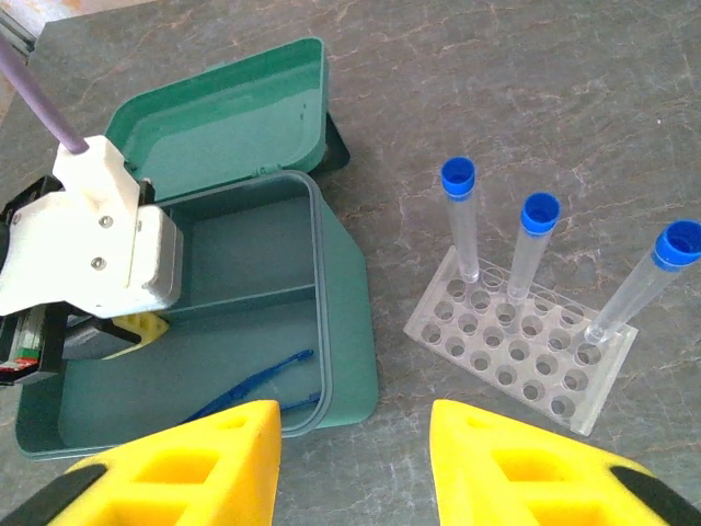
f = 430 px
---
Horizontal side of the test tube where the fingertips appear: left
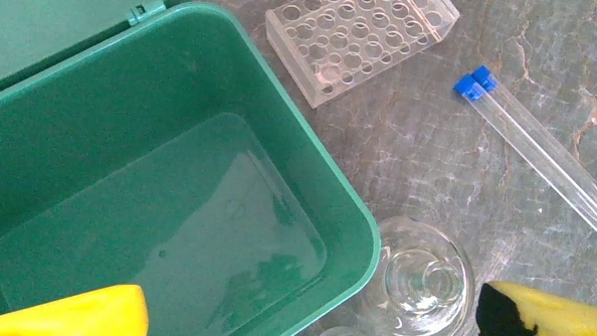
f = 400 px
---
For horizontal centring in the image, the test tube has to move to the left.
